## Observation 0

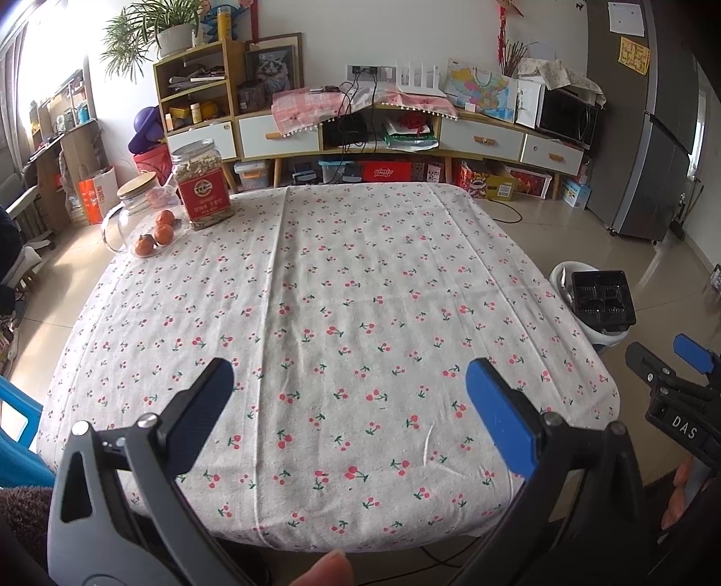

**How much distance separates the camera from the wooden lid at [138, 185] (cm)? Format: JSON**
{"result_cm": 34.6}

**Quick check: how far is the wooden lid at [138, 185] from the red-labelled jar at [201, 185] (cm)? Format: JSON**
{"result_cm": 11.8}

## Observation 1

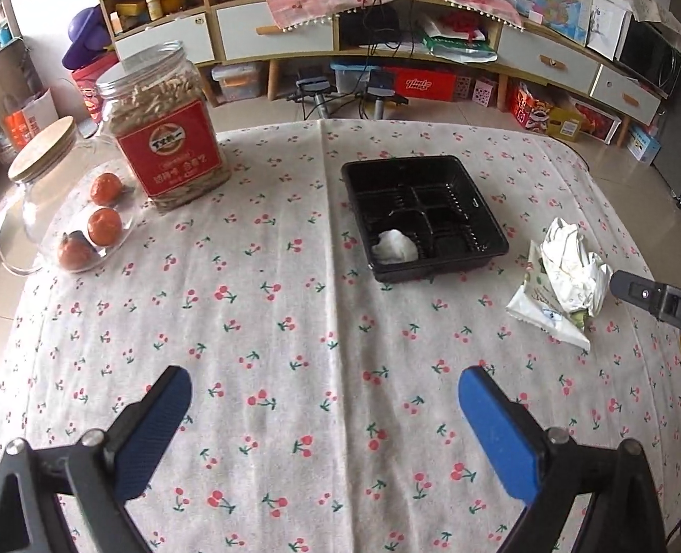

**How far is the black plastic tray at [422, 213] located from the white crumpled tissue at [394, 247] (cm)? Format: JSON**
{"result_cm": 4.2}

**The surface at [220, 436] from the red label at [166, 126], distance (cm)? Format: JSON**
{"result_cm": 24.2}

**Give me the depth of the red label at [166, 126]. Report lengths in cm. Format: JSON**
{"result_cm": 21.5}

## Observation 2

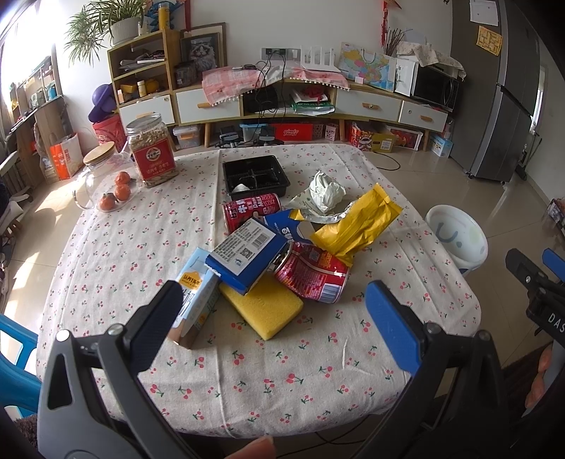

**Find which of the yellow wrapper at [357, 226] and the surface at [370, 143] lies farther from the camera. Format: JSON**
{"result": "surface at [370, 143]"}

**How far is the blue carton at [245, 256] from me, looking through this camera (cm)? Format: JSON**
{"result_cm": 23.9}

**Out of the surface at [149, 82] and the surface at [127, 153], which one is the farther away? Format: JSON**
{"result": "surface at [149, 82]"}

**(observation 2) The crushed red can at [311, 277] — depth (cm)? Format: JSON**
{"result_cm": 24.7}

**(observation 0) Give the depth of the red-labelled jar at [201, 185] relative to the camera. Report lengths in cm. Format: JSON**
{"result_cm": 40.6}

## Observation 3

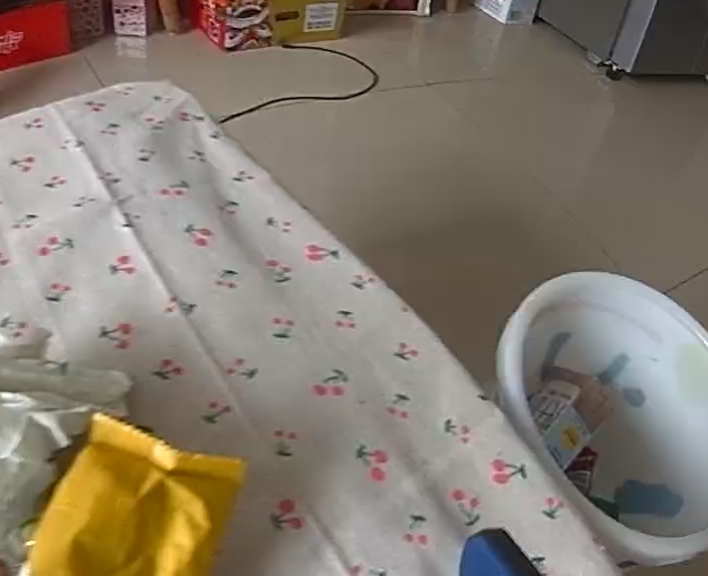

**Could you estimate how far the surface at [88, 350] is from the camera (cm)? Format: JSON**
{"result_cm": 25.8}

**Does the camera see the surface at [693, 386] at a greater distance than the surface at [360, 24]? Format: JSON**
{"result": false}

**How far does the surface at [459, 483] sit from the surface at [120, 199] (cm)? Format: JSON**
{"result_cm": 23.2}

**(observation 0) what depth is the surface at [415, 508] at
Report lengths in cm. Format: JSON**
{"result_cm": 15.6}

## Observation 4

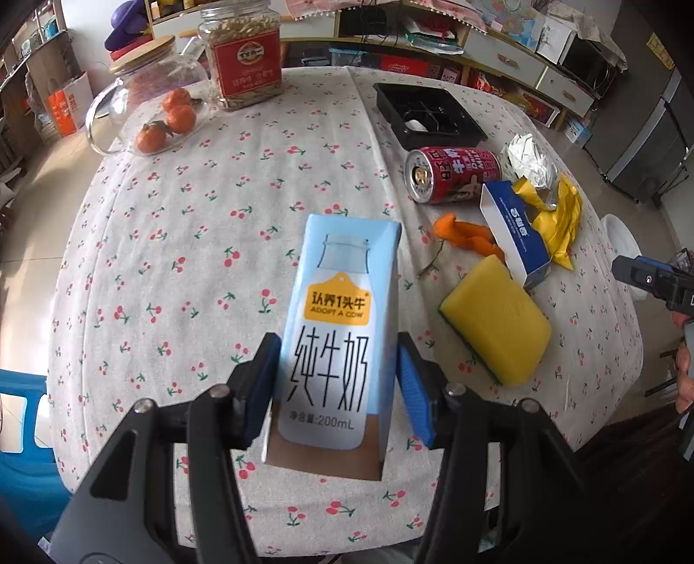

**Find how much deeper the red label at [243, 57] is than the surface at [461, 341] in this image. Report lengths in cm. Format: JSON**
{"result_cm": 4.1}

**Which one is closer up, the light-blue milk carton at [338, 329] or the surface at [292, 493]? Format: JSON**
{"result": "light-blue milk carton at [338, 329]"}

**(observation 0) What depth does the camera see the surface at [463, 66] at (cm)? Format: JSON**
{"result_cm": 104.3}

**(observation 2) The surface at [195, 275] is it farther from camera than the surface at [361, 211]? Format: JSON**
{"result": false}

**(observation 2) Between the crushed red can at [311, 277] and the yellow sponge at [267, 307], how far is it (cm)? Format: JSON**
{"result_cm": 6.3}

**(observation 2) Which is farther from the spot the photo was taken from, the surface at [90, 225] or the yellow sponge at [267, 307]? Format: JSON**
{"result": "surface at [90, 225]"}

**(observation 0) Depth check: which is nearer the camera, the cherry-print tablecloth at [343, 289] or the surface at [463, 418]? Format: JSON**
{"result": "surface at [463, 418]"}

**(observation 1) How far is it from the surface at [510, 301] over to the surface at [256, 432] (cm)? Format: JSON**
{"result_cm": 21.4}

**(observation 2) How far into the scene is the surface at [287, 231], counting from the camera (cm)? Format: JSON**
{"result_cm": 30.6}

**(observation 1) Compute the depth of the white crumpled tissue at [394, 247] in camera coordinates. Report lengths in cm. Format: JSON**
{"result_cm": 23.2}

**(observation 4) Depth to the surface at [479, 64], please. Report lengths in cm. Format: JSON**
{"result_cm": 80.2}

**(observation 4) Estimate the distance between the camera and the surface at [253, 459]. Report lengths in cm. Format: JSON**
{"result_cm": 13.4}

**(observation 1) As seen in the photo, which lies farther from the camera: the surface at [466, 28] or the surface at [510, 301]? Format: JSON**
{"result": "surface at [466, 28]"}

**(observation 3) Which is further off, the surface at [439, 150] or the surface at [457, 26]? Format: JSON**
{"result": "surface at [457, 26]"}

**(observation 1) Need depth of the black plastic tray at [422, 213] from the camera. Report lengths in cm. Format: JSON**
{"result_cm": 24.7}

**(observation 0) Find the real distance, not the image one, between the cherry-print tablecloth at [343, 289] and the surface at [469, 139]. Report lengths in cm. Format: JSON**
{"result_cm": 118.6}

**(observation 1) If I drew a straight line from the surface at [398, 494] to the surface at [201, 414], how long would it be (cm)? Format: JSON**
{"result_cm": 13.7}

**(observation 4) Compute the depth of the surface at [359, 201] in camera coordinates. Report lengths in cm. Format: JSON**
{"result_cm": 22.0}

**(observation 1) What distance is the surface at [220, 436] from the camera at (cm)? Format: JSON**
{"result_cm": 17.5}

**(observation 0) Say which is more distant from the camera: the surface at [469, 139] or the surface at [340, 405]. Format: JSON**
{"result": "surface at [469, 139]"}

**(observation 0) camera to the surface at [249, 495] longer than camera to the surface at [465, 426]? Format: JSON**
{"result": false}

